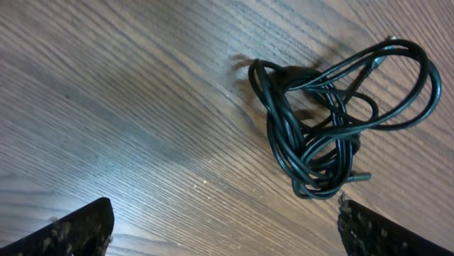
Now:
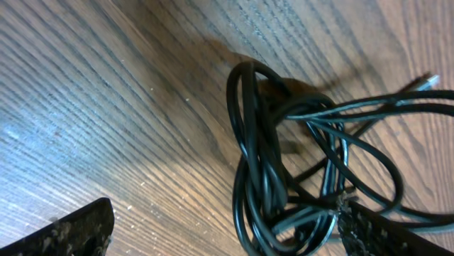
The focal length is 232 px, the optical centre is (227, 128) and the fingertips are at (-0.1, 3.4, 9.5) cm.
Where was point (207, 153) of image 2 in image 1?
[247, 130]
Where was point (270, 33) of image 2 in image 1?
[267, 42]
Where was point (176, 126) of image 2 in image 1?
[224, 114]
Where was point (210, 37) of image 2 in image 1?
[232, 54]
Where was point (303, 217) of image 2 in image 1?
[321, 144]
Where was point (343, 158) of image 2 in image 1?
[341, 107]
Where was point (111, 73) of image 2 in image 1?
[182, 89]
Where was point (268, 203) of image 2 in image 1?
[291, 139]
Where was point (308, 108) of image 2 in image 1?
[303, 80]
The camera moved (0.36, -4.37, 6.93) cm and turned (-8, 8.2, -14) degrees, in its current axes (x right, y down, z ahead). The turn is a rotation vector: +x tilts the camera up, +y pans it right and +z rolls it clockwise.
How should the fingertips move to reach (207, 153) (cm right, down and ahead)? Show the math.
Match in image 1: (247, 130)
Lens distortion: small
Without the rotation = (247, 130) rotated by (8, -8.2, 14) degrees = (217, 98)
Disparity in y = 98 − 153 = -55 px
Pixels from centre = 98 − 128 = -30 px
Depth = (focal length × move down − pixels from centre × move ahead) / disparity = (232 × (-4.37) − (-30) × 6.93) / (-55) = (-1013.84 − (-207.9)) / (-55) = -805.94 / (-55) = 14.7 cm
Right of the camera = (x − centre x) × depth / focal length = (207 − 227) × 14.7 / 232 = -1.3 cm
Down from the camera = (y − centre y) × depth / focal length = (153 − 128) × 14.7 / 232 = 1.6 cm
From the fingertips = (right, down, depth) − fingertips = (-1.3, 1.6, 14.7) − (-0.1, 3.4, 9.5) = (-1.2, -1.8, 5.2) cm
Between the fingers? no
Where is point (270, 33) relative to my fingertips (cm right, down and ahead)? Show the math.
Match in image 1: (267, 42)
Lens distortion: small
Without the rotation = (267, 42) rotated by (8, -8.2, 14) degrees = (259, 15)
Disparity in y = 15 − 33 = -18 px
Pixels from centre = 15 − 128 = -113 px
Depth = (focal length × move down − pixels from centre × move ahead) / disparity = (232 × (-4.37) − (-113) × 6.93) / (-18) = (-1013.84 − (-783.09)) / (-18) = -230.75 / (-18) = 12.8 cm
Right of the camera = (x − centre x) × depth / focal length = (270 − 227) × 12.8 / 232 = 2.4 cm
Down from the camera = (y − centre y) × depth / focal length = (33 − 128) × 12.8 / 232 = -5.2 cm
From the fingertips = (right, down, depth) − fingertips = (2.4, -5.2, 12.8) − (-0.1, 3.4, 9.5) = (2.5, -8.6, 3.3) cm
Between the fingers? no
